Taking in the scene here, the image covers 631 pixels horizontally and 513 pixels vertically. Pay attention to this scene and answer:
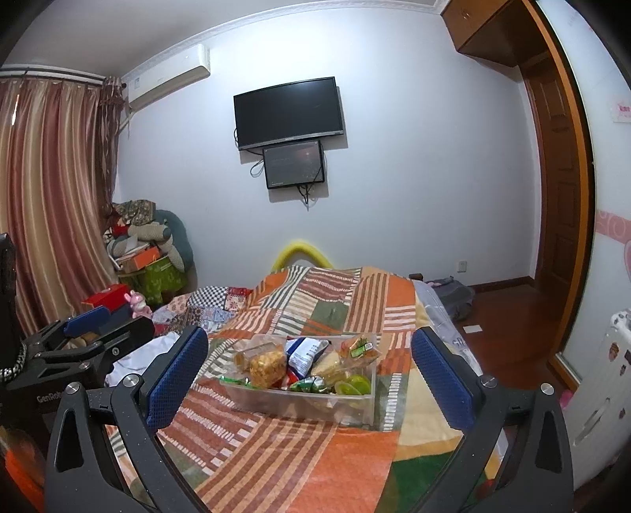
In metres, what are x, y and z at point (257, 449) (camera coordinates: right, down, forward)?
(-0.077, 0.283, 0.283)

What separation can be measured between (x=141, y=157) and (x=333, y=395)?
231.5 cm

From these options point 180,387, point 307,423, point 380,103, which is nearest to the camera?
point 180,387

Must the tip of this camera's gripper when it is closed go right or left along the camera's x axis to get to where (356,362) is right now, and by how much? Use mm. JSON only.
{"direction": "right", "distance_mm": 74}

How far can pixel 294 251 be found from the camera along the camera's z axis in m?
1.735

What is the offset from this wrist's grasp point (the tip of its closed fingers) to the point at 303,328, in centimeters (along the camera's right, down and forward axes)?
(-1.7, 16.2, 58.4)

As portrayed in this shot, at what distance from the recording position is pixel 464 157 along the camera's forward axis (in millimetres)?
1390

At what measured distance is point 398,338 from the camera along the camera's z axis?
0.626 metres

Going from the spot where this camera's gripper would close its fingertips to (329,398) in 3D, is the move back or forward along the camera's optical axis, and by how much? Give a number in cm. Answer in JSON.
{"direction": "forward", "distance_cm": 17.7}

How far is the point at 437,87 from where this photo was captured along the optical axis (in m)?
1.249

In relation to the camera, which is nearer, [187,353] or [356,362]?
[187,353]

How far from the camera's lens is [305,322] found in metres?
0.728

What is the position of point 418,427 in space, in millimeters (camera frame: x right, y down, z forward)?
(168, 252, 280)

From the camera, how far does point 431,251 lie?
164.9 centimetres

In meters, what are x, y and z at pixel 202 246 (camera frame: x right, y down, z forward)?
(-0.845, -0.123, 1.828)

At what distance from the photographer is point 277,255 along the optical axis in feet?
5.863

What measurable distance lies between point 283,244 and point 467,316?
144.4 cm

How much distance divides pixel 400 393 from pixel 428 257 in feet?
5.028

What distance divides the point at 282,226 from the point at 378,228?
670mm

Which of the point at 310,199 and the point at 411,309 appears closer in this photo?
the point at 411,309

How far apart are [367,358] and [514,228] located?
2036mm

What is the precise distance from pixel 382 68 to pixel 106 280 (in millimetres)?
2574

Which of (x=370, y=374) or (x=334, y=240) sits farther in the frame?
(x=334, y=240)

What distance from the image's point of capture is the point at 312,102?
4.463 ft

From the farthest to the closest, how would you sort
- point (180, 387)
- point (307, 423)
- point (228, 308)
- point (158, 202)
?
point (158, 202) → point (228, 308) → point (307, 423) → point (180, 387)

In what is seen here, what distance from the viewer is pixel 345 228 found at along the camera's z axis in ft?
5.478

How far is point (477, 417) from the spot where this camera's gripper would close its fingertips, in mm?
95
